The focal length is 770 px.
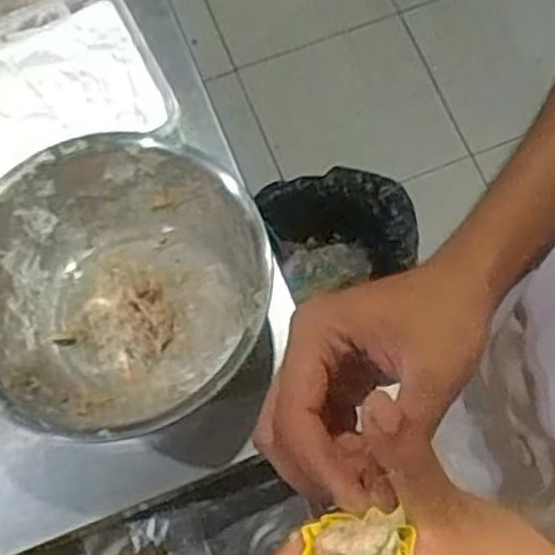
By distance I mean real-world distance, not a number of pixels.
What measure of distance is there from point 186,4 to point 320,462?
5.487 ft

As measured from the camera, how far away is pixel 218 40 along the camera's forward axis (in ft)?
5.87

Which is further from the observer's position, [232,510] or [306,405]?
[232,510]

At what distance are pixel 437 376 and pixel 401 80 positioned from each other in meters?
1.64

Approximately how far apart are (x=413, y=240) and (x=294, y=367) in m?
0.96

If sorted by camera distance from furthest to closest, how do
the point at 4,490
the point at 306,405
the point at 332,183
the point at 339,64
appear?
the point at 339,64
the point at 332,183
the point at 4,490
the point at 306,405

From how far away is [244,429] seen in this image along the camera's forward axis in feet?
2.08

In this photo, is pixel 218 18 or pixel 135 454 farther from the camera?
pixel 218 18

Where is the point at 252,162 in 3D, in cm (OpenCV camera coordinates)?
(-5.2, -25.4, 177.5)

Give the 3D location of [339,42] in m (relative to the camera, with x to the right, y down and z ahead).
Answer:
(0.148, -0.543, 1.834)

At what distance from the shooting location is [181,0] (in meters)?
1.84

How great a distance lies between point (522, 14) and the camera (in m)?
1.90

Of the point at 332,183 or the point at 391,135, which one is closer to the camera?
the point at 332,183

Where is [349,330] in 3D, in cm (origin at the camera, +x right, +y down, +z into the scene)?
(3.3, 2.5, 35.2)

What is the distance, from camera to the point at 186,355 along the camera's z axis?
2.123ft

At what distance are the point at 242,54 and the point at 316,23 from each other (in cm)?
24.1

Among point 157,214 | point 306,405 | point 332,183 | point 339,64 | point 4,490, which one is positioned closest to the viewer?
point 306,405

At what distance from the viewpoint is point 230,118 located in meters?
1.76

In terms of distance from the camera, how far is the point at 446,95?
1.90 metres

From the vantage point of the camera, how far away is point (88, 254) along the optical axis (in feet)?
2.25

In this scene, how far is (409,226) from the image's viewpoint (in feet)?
4.19

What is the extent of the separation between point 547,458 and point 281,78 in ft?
4.87

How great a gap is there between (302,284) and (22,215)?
0.74 meters
